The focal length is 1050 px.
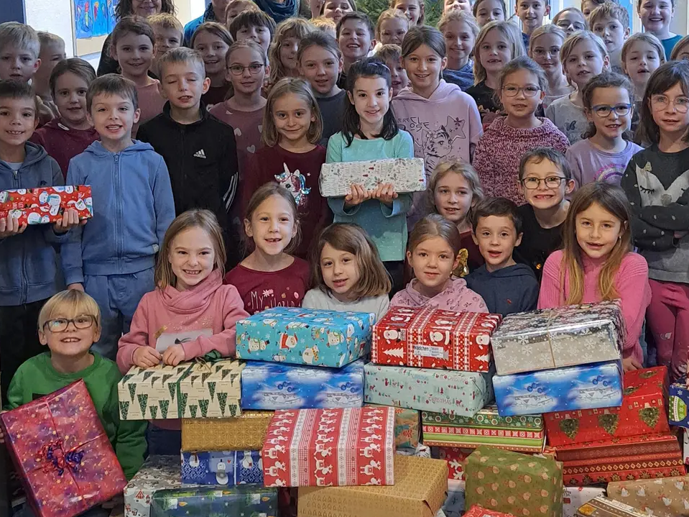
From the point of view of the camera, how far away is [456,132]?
4693mm

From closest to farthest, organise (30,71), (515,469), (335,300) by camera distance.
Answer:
(515,469)
(335,300)
(30,71)

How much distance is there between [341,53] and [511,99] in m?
1.39

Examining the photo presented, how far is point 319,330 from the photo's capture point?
10.8ft

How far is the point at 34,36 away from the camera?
5091mm

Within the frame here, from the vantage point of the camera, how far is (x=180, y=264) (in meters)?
3.74

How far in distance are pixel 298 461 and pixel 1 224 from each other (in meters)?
1.48

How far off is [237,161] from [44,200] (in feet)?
3.14

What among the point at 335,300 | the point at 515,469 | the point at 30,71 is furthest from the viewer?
the point at 30,71

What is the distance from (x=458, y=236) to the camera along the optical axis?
12.8 ft

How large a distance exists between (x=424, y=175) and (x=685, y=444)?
149 cm

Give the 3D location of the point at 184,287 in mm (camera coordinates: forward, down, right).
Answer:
(3786, 105, -572)

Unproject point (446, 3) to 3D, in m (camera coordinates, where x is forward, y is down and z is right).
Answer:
(7.54, -1.84, 0.74)

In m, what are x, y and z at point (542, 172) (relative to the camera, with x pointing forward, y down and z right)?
(4.00, -0.33, 0.76)

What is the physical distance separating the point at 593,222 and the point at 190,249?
142cm

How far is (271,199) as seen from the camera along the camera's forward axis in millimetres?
3910

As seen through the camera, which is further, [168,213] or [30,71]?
[30,71]

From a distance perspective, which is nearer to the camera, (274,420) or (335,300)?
(274,420)

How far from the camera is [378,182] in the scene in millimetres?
4087

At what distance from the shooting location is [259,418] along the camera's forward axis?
3.32 metres

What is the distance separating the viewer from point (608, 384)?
3184 millimetres

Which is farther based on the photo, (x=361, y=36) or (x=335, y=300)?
(x=361, y=36)

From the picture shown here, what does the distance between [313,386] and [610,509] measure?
0.98 metres
